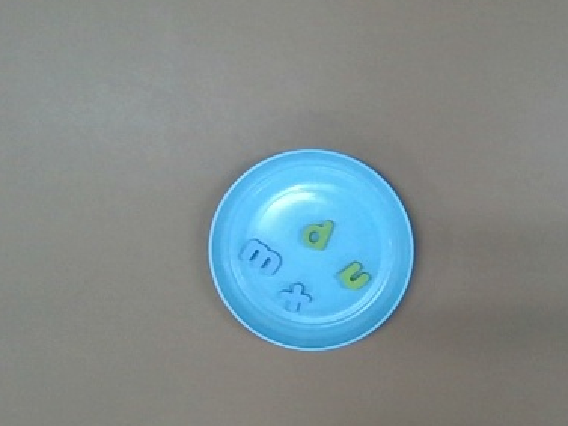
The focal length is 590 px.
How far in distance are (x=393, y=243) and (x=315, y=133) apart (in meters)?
0.13

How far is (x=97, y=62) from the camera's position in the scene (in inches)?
23.64

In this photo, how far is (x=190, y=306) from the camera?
0.61 m

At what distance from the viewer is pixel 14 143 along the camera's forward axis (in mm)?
615

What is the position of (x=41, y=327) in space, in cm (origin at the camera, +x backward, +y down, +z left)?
(-63.0, 11.9, 24.7)

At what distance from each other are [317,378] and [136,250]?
0.23 meters

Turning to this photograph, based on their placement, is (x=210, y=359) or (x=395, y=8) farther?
(x=210, y=359)

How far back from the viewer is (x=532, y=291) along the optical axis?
1.899 feet

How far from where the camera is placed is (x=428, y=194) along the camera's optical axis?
0.58 m

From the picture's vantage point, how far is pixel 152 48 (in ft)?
1.95

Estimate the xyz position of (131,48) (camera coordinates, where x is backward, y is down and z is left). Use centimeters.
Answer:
(-59.6, -15.7, 14.4)

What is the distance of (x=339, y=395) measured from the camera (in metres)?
0.61

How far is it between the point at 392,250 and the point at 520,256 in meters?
0.14

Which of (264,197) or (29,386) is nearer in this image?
(264,197)

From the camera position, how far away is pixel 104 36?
598 millimetres

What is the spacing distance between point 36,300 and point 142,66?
260 millimetres

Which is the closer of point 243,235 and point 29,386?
point 243,235

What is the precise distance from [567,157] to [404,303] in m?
0.22

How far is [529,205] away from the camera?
57.2 centimetres

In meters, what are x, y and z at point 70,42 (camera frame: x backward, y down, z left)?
(-0.601, -0.162, 0.203)

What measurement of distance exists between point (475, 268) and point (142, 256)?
34.0 cm
